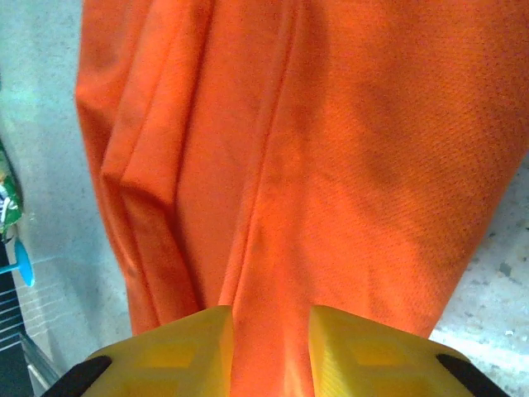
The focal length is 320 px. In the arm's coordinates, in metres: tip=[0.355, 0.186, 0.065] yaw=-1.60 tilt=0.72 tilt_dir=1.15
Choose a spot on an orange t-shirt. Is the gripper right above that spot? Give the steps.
Orange t-shirt: at (331, 149)
Where the gripper would land: (346, 268)
Offset right in the picture ~ -0.009 m
Offset up in the picture ~ 0.047 m
Picture right, in the arm's axes = (cos(yaw), sin(yaw)) = (cos(-1.60), sin(-1.60)) = (-0.029, -1.000)
Picture up, in the arm's axes = (-sin(yaw), cos(yaw)) = (1.000, -0.029)
Move = offset right * picture right + offset up * picture up = -0.009 * (-0.029, -1.000) + 0.047 * (1.000, -0.029) = (0.047, 0.008) m
Target = tip + move = (0.355, 0.186) + (0.047, 0.008) = (0.402, 0.194) m
Distance to move = sqrt(0.047**2 + 0.008**2) = 0.048 m
Lined up (within 0.02 m)? 0.048 >= 0.02, so no
